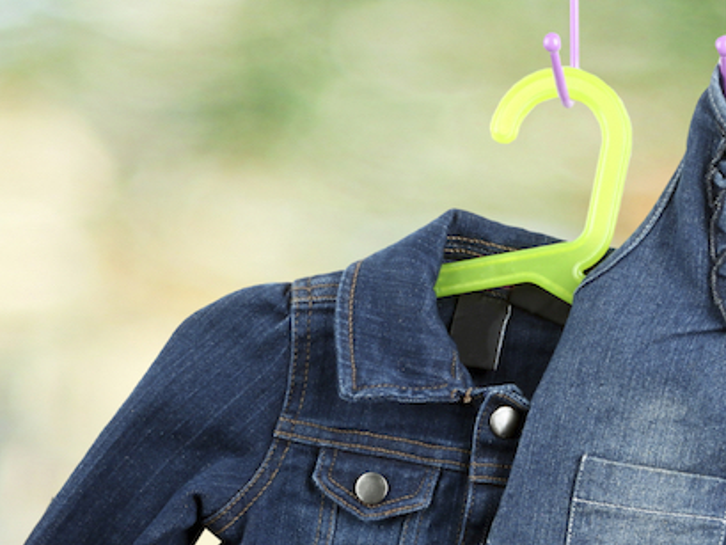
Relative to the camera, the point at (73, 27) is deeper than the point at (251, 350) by 0.257 m.
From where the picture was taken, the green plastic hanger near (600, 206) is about 0.797 m away.
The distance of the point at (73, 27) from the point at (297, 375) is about 0.376 m.
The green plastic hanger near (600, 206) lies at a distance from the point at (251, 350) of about 0.170 m.
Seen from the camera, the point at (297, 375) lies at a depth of 0.825 m.
